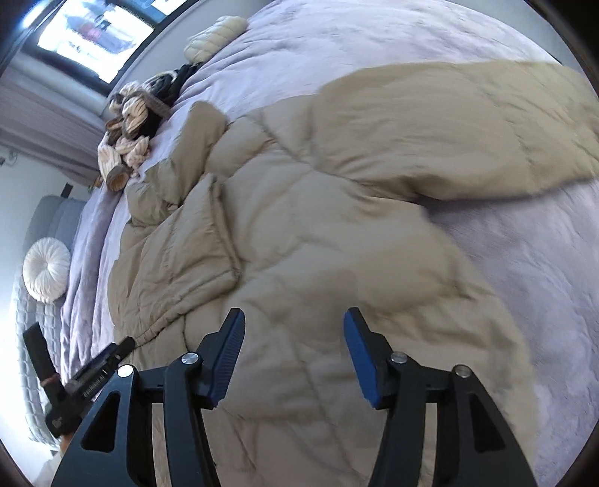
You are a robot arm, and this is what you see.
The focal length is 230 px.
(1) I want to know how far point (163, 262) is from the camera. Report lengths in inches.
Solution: 10.0in
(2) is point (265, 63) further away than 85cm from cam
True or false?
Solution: False
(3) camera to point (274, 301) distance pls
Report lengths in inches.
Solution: 5.8in
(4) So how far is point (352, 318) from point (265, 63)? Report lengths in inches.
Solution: 20.2in
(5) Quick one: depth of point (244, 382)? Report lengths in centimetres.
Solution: 14.3cm
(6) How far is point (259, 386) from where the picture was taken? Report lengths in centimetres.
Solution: 13.7cm
